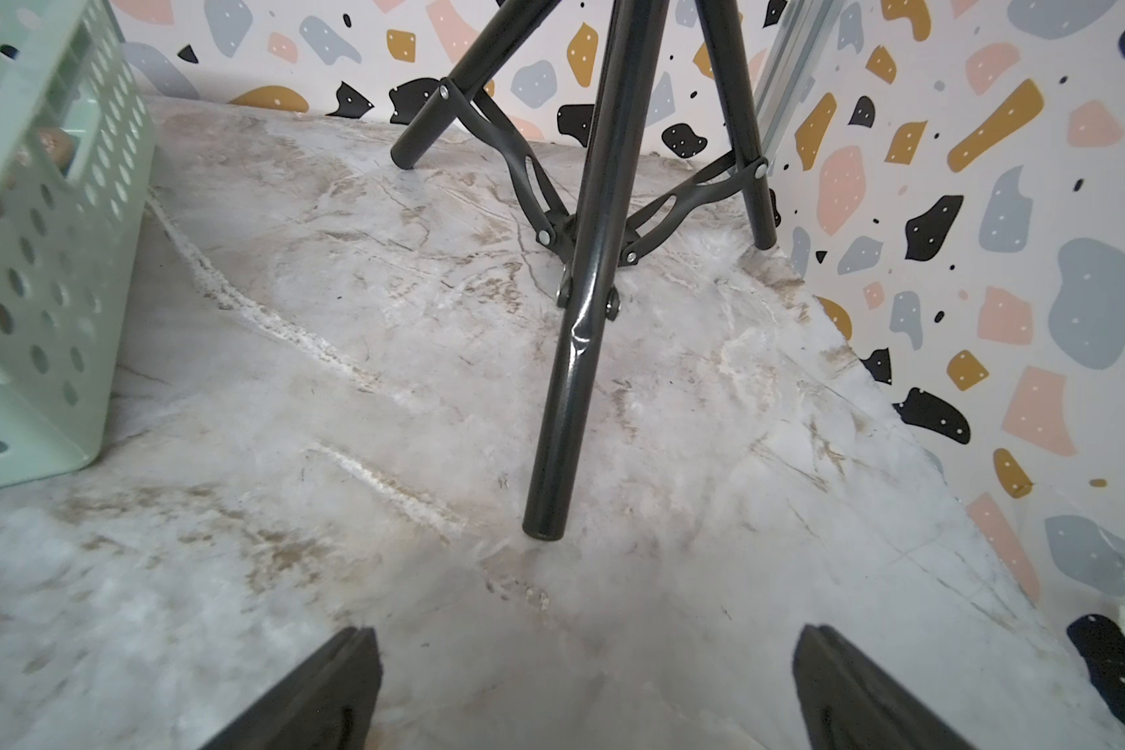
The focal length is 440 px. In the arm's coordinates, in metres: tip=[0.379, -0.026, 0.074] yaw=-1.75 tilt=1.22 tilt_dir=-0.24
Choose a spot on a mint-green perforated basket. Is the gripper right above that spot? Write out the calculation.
Mint-green perforated basket: at (77, 260)
Where the gripper would land: (559, 705)
Offset right in the image ≈ -0.190 m
Offset up in the image ≈ 0.114 m
Image right, in the arm's axes = (cos(yaw), sin(yaw)) = (cos(-1.75), sin(-1.75)) = (-0.178, -0.984)
Image up, in the arm's axes = (-sin(yaw), cos(yaw)) = (0.984, -0.178)
Move = offset right * image right + offset up * image up = -0.190 * (-0.178, -0.984) + 0.114 * (0.984, -0.178) = (0.146, 0.167) m
Target = tip + move = (0.379, -0.026) + (0.146, 0.167) = (0.525, 0.141) m
Distance to move = sqrt(0.146^2 + 0.167^2) = 0.222 m
Lined up (within 0.02 m)? 0.222 >= 0.02, so no
